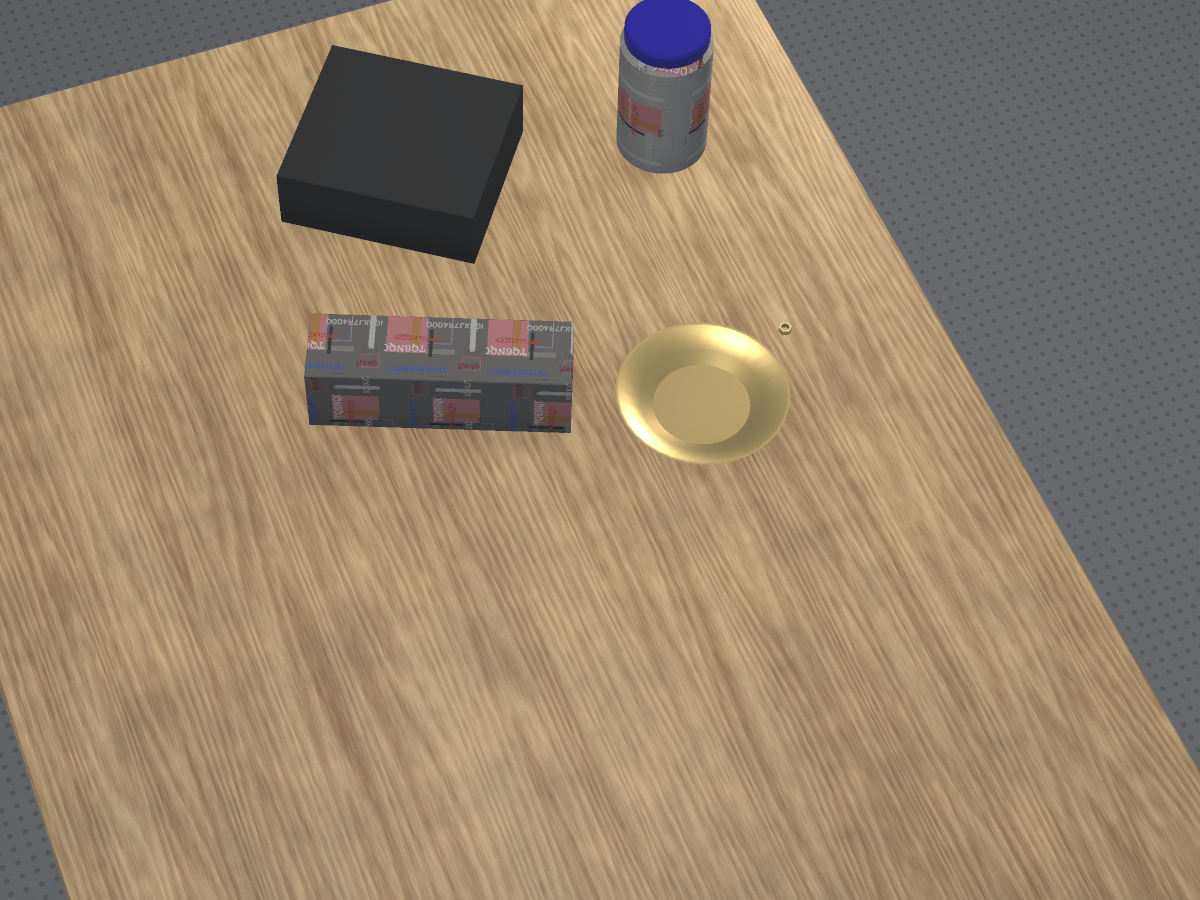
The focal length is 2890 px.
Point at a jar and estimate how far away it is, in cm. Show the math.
Position in the image: (664, 85)
Edges: (618, 84), (710, 88)
Span in the image = √((710 − 618)² + (88 − 84)²) = 92 px
True span ≈ 7.8 cm
Depth = focal length × true span / span in the image = 2890 × 7.8 / 92 = 245.0 cm
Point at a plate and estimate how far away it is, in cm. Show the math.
Position in the image: (702, 393)
Edges: (615, 393), (789, 393)
Span in the image = 789 − 615 = 174 px
True span ≈ 14.2 cm
Depth = focal length × true span / span in the image = 2890 × 14.2 / 174 = 235.9 cm
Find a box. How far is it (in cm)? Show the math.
Position in the image: (439, 373)
Edges: (305, 368), (572, 377)
Span in the image = √((572 − 305)² + (377 − 368)²) = 267 px
True span ≈ 21.3 cm
Depth = focal length × true span / span in the image = 2890 × 21.3 / 267 = 230.6 cm
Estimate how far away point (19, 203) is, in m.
2.476
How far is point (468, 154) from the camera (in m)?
2.436
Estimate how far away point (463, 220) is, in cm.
240.2
